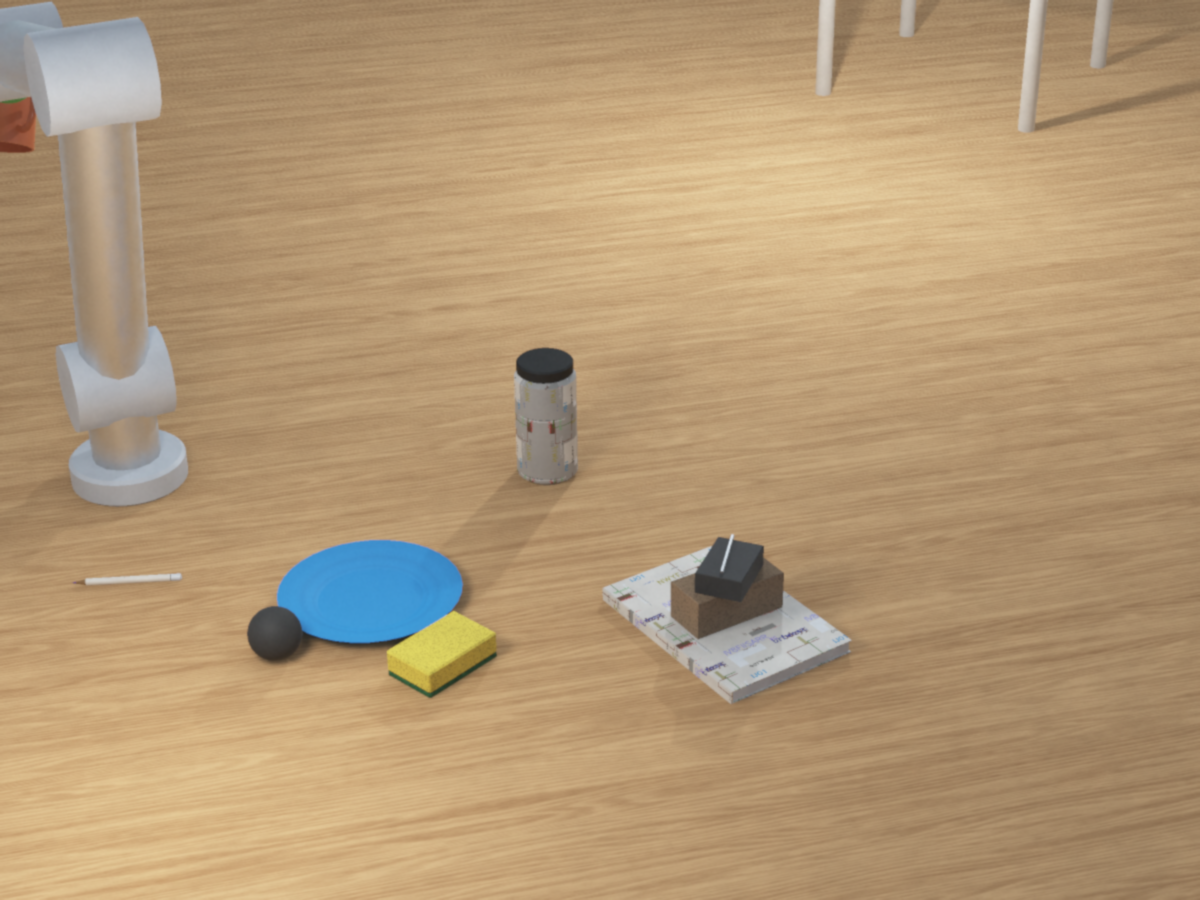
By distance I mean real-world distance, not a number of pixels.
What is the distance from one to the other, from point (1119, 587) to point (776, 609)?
1.263ft

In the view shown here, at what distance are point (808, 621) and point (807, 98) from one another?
65.43 inches

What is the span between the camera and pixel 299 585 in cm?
217.2

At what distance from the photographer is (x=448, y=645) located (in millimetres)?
2037

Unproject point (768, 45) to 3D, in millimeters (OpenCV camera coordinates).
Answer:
(322, -772, 3801)

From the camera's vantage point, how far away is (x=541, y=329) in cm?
274.3

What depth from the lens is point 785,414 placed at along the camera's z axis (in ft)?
8.28

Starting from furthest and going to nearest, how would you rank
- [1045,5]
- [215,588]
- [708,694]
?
[1045,5] > [215,588] > [708,694]

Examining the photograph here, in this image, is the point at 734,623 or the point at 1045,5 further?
the point at 1045,5

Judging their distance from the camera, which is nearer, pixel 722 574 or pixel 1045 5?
pixel 722 574

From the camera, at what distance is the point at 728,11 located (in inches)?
157.09

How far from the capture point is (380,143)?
11.054ft

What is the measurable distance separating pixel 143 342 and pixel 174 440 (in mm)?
175

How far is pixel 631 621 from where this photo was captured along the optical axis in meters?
2.12

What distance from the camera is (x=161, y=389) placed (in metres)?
2.31

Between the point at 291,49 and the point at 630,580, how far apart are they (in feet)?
6.49

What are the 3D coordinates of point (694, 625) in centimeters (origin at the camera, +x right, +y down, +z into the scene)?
(9.8, 18.2, 206.6)
